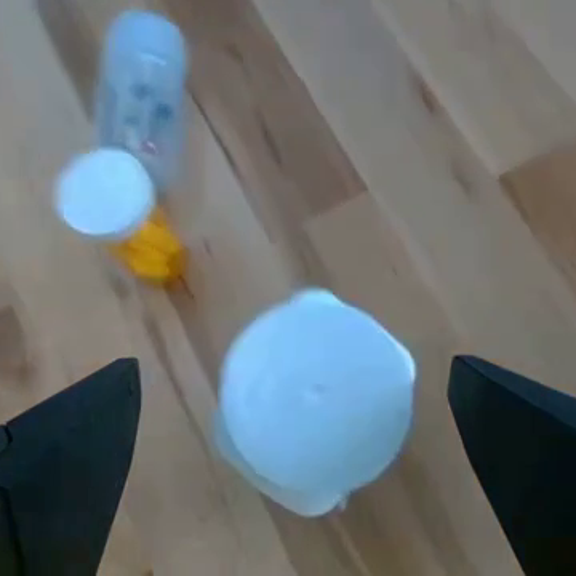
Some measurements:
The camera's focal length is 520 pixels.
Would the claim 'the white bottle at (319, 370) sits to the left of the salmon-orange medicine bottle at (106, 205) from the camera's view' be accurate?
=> no
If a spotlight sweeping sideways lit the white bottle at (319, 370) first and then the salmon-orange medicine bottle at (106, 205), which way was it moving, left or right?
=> left
